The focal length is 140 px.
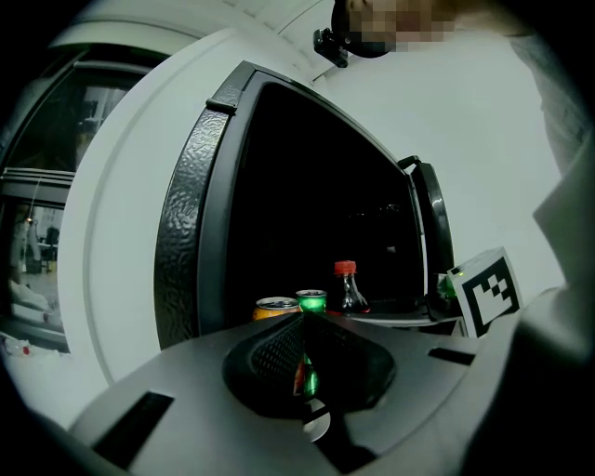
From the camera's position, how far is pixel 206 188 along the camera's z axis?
0.060 m

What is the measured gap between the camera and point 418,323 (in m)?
0.098

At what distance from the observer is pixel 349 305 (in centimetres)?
15.4

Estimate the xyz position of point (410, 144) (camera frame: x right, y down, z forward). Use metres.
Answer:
(0.570, -0.491, 0.524)

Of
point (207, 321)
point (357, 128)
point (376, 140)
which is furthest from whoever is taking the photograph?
point (376, 140)

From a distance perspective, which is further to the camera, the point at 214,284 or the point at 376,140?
the point at 376,140

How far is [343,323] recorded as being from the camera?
8.1 centimetres

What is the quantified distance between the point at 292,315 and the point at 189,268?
3.06 inches

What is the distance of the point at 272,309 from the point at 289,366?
0.071m

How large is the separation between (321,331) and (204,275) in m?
0.079

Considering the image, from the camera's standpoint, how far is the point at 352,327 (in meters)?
0.071

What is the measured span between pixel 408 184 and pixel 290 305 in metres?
0.330

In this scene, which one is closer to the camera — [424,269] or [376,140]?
[376,140]

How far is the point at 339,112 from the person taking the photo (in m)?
0.143

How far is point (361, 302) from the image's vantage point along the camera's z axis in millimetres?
155

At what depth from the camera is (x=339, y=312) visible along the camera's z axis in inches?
6.11

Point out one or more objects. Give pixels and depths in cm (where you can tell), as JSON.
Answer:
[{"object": "orange can", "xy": [276, 304], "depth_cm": 16.0}, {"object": "green can", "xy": [311, 298]}]

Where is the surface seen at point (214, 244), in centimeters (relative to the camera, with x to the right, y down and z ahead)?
(-4.0, 0.2, 6.0)
